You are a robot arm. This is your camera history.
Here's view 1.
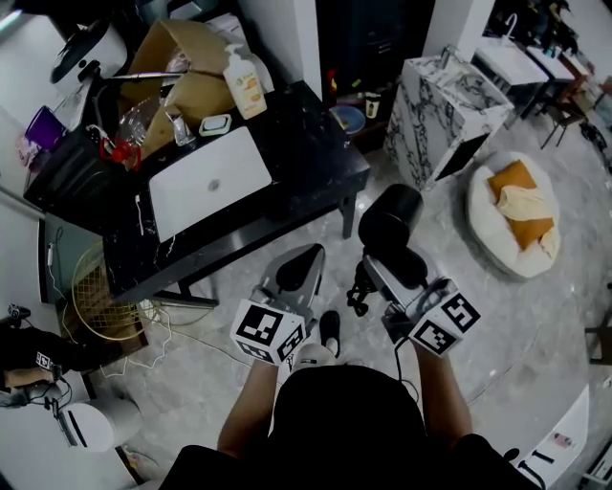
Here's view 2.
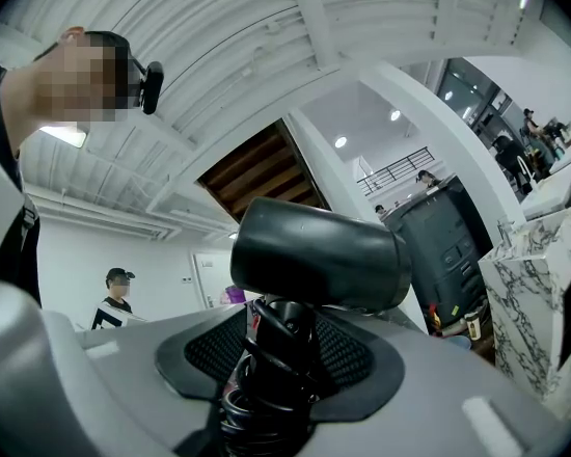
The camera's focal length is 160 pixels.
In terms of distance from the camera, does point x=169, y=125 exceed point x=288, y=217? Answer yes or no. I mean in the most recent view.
yes
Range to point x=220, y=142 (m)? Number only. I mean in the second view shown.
1.45
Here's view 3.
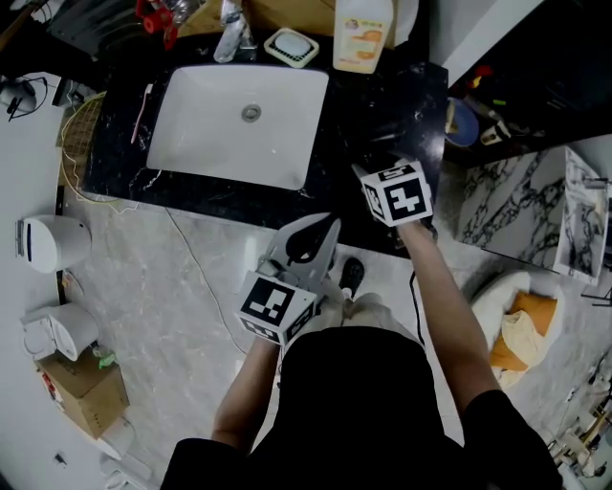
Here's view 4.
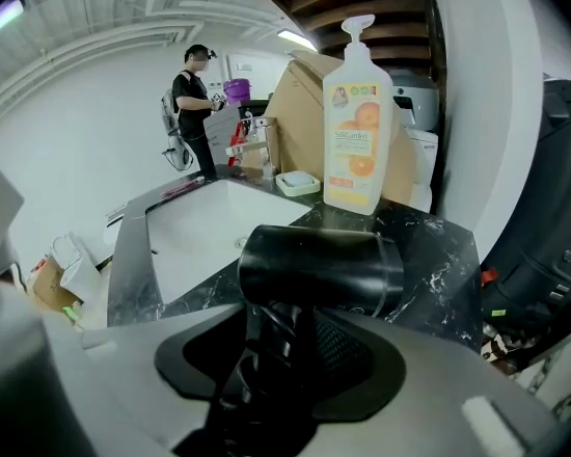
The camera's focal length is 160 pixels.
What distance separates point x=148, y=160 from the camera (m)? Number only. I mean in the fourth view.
1.59
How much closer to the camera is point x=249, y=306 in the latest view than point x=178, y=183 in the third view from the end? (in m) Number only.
1.49
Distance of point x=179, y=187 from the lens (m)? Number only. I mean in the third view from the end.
1.70
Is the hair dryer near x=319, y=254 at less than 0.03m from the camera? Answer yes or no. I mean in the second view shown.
no
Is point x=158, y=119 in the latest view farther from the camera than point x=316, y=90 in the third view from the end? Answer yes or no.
yes
